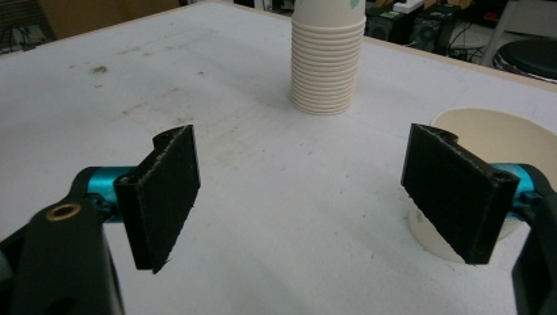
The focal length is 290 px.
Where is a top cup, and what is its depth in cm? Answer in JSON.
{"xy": [319, 13], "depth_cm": 24.7}
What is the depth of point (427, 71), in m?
0.387
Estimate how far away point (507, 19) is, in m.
1.400
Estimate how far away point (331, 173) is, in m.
0.250
